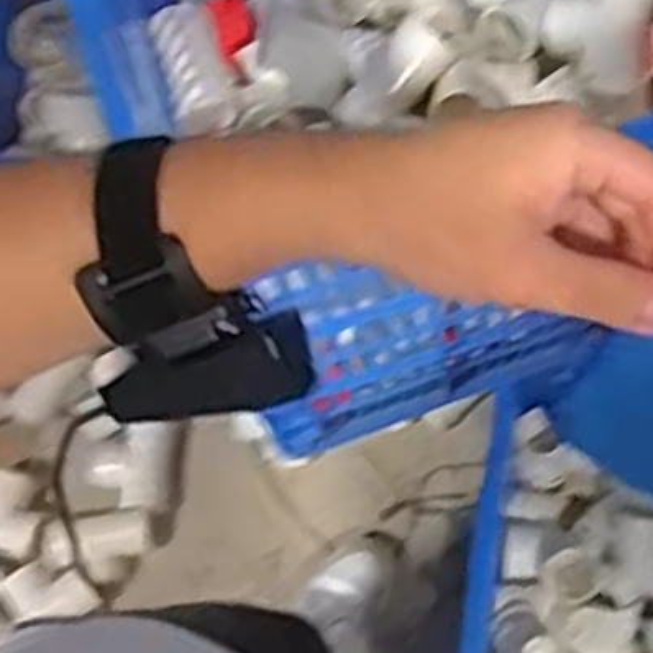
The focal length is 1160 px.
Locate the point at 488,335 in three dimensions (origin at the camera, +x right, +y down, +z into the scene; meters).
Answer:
(0.131, 0.007, 0.937)

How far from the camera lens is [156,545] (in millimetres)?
1447

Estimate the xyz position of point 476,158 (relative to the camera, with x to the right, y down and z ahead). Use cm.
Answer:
(4.9, -5.5, 37.3)

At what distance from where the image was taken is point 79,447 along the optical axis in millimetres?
1448

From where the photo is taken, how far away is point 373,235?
0.38 m

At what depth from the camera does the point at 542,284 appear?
0.36 metres

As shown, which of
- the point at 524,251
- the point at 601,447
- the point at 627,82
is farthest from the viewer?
the point at 627,82

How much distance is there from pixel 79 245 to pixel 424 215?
113 millimetres

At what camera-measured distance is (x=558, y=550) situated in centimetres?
119.6

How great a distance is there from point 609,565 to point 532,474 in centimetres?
12.9

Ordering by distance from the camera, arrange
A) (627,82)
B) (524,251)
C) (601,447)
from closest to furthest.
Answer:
(524,251)
(601,447)
(627,82)

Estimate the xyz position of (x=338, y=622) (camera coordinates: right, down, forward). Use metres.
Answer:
(0.018, 0.326, 1.337)

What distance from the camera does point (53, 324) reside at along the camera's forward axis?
40.1cm

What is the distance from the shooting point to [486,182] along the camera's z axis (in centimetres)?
36.9

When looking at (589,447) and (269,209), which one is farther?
(589,447)

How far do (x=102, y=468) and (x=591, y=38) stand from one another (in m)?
0.80

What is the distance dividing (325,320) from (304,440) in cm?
22.1

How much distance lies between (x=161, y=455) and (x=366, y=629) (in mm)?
326

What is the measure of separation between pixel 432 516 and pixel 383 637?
15.5 centimetres

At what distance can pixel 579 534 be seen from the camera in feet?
3.89

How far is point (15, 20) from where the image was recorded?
4.265 ft

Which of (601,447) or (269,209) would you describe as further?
(601,447)
